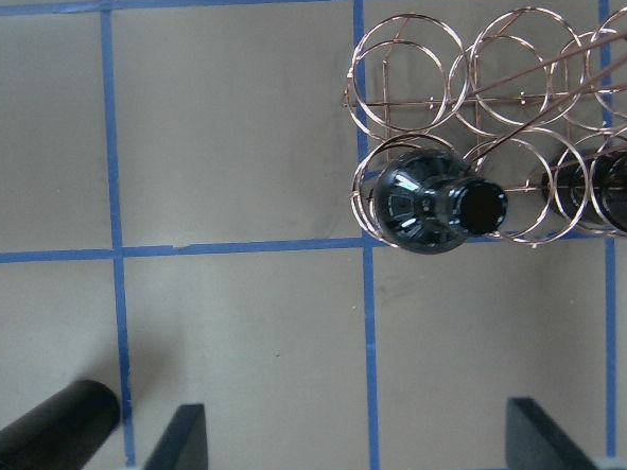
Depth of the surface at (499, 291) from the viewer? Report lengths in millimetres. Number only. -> 479
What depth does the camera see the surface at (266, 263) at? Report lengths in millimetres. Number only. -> 480
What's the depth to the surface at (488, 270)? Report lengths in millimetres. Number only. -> 478
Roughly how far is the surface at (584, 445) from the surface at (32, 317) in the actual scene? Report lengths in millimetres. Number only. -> 563
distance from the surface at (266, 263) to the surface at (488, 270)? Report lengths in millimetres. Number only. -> 217
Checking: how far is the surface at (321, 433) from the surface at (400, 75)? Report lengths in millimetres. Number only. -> 359
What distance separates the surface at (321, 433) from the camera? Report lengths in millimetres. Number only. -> 491
